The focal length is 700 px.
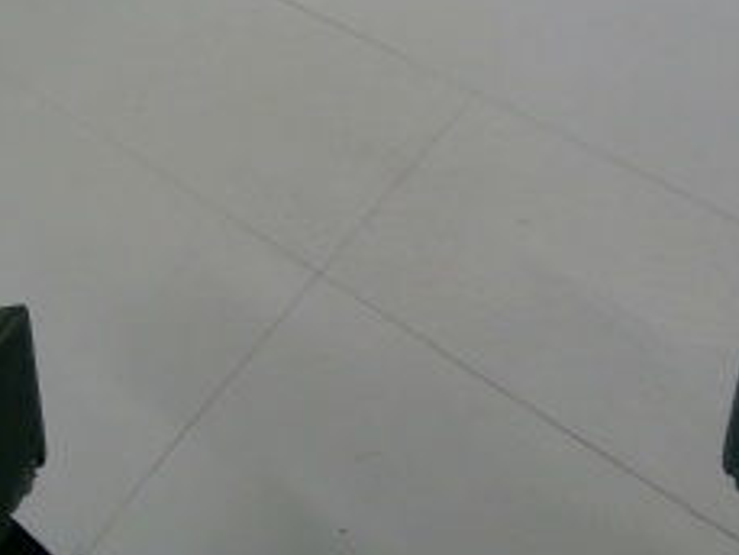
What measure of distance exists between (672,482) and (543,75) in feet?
0.482

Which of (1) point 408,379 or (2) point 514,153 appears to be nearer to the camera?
(1) point 408,379

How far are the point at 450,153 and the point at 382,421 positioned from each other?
9.8 centimetres

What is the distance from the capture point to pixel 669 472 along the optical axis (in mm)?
194

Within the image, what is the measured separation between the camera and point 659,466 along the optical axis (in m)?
0.195

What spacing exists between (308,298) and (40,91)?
0.446ft

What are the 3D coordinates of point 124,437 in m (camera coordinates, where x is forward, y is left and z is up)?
(0.194, 0.070, -0.046)

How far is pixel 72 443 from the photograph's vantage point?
192 mm

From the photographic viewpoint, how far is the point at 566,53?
0.880 feet

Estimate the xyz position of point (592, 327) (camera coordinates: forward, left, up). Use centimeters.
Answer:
(21.4, -6.6, -1.5)

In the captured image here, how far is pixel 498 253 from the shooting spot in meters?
0.226

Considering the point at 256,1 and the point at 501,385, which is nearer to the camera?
the point at 501,385

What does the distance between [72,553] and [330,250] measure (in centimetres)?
11.5

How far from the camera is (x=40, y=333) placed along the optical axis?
208mm

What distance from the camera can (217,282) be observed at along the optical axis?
21.9 centimetres

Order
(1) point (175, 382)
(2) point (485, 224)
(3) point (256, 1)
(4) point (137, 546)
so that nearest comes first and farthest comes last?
(4) point (137, 546)
(1) point (175, 382)
(2) point (485, 224)
(3) point (256, 1)

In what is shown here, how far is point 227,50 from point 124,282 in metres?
0.104

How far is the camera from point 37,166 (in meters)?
0.239

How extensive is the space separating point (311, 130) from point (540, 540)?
0.151 meters

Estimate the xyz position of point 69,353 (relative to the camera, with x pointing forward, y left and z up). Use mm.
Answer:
(206, 91, -23)

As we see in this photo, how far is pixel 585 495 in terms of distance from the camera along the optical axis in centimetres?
19.0

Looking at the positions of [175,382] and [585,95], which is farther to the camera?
[585,95]

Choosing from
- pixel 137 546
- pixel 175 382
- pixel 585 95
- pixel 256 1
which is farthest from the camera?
pixel 256 1
